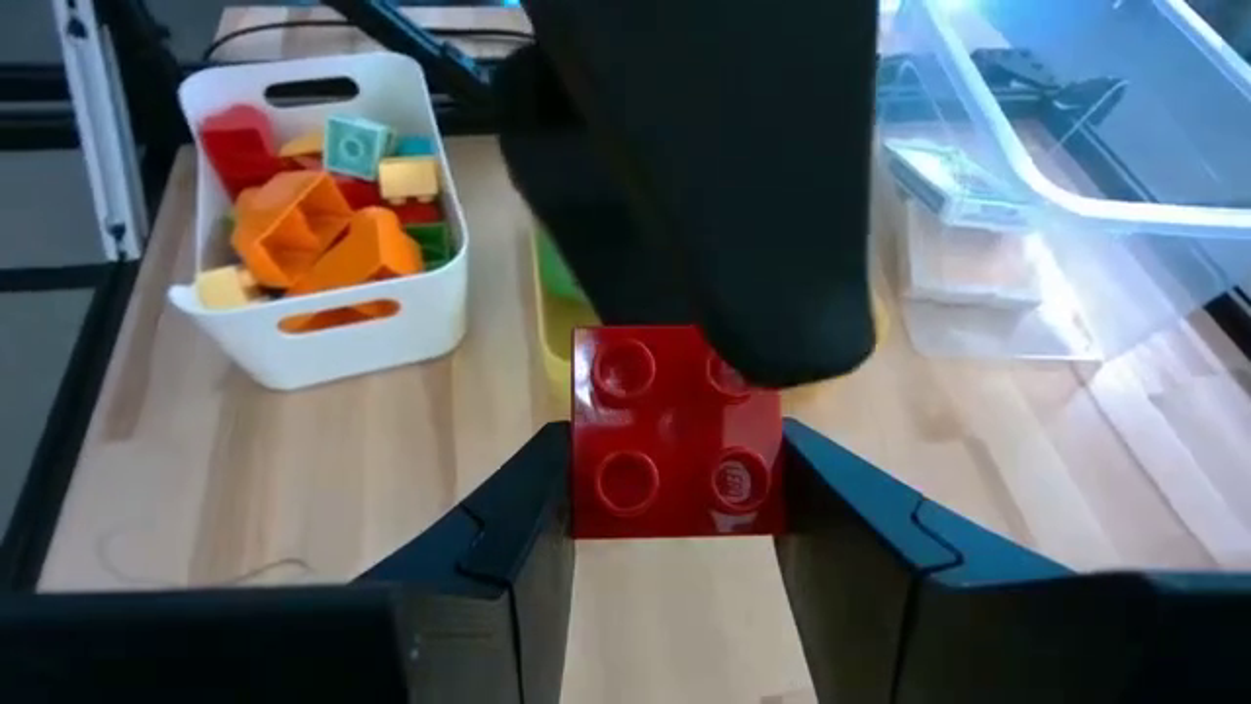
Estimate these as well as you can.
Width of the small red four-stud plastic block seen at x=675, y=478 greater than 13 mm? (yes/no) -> Yes.
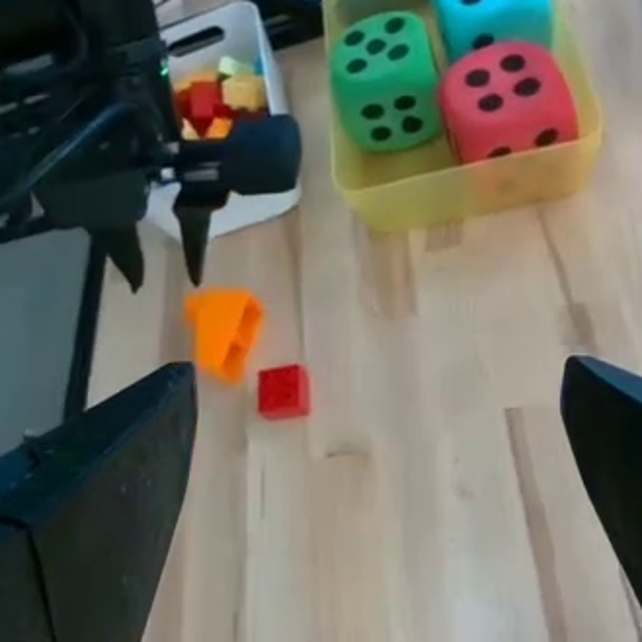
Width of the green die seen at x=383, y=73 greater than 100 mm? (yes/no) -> No.
